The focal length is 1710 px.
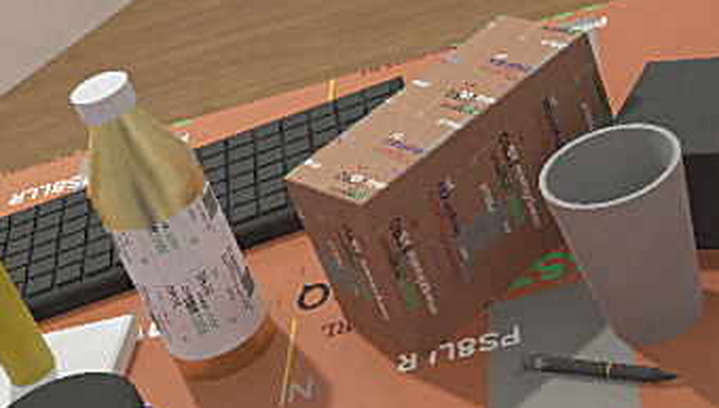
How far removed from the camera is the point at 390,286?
864 mm

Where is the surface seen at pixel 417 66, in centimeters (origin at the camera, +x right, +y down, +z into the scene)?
(4.0, -9.4, 116.4)

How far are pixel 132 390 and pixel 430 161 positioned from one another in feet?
0.72

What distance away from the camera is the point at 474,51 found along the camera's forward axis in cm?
92.8

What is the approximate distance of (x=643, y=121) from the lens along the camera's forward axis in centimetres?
88.3

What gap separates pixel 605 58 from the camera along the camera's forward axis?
1.08 metres

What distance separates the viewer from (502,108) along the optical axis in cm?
87.8

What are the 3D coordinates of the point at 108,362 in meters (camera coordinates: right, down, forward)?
(-0.139, 0.088, 0.958)

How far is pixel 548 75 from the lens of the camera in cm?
89.3

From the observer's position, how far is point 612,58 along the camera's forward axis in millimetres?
1080

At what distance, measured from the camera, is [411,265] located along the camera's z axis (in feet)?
2.83

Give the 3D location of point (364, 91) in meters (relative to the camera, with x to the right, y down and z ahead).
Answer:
(0.004, -0.074, 1.128)

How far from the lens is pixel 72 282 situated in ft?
3.44
